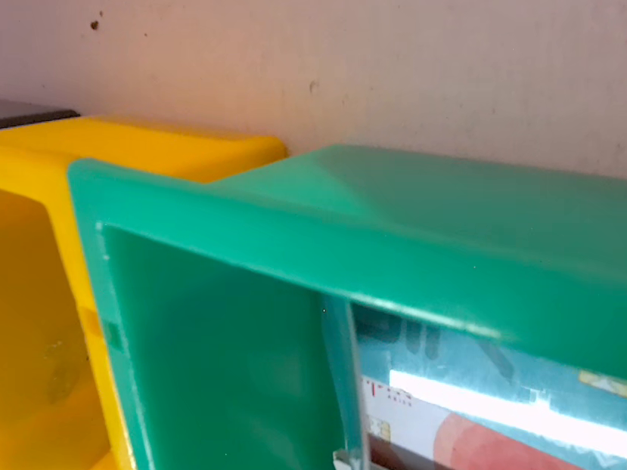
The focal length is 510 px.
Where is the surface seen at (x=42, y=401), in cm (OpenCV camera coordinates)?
(-11.5, 6.8, 22.9)

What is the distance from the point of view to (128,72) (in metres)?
0.210

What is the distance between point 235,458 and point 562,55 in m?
0.128

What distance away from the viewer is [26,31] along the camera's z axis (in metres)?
0.248

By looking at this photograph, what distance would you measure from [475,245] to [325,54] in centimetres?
10.5

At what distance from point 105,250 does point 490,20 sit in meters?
0.097

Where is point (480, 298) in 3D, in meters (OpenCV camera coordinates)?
(0.020, 0.007, 0.057)

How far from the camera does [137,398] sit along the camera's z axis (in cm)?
11.8

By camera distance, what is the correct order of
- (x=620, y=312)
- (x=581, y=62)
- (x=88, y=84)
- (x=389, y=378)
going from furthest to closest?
1. (x=88, y=84)
2. (x=389, y=378)
3. (x=581, y=62)
4. (x=620, y=312)

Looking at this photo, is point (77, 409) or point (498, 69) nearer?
point (498, 69)

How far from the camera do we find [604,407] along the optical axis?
105 mm

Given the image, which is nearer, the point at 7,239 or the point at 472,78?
the point at 472,78

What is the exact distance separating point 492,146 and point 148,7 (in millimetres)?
133

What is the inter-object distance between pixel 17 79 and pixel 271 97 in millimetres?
164

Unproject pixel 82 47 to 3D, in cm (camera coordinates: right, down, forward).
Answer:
(-9.2, -7.1, 22.4)

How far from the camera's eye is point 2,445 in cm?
22.0

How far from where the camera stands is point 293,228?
7.3cm

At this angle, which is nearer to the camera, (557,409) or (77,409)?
(557,409)

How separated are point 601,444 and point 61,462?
0.229 meters

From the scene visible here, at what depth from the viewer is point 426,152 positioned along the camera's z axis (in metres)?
0.138

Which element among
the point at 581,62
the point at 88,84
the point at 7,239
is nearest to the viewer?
the point at 581,62

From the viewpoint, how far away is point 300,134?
16.4 cm

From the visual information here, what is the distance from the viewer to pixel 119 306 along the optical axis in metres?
0.110
